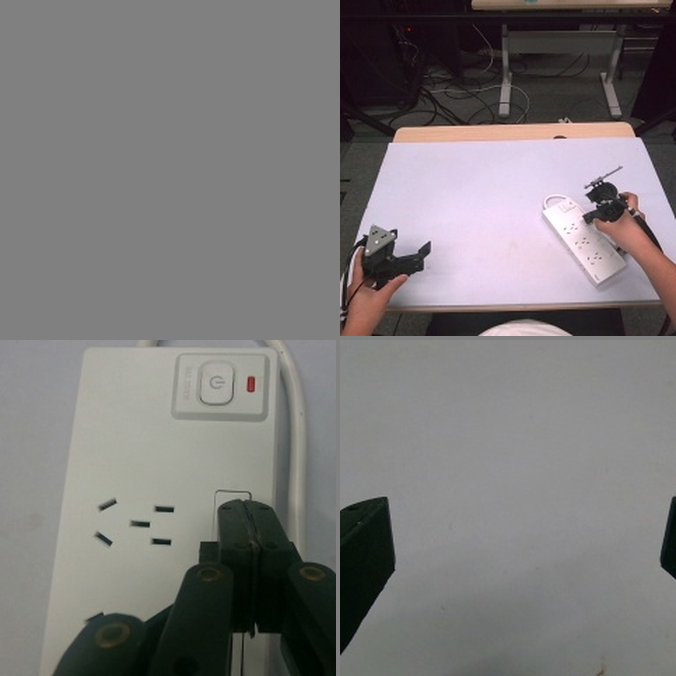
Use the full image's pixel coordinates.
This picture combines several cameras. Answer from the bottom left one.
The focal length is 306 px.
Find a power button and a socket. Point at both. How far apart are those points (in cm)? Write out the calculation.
Power button: pixel (216, 384), depth ≈ 12.2 cm
Socket: pixel (135, 524), depth ≈ 11.9 cm
Gap in the image plane ≈ 6.4 cm
Depth gap = 12.2 - 11.9 = 0.3 cm
Total distance = √(gap in the image plane² + depth gap²) = √(6.4² + 0.3²) = 6.4 cm
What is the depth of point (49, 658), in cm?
11.5
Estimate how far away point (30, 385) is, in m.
0.160
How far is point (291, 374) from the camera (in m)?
0.142
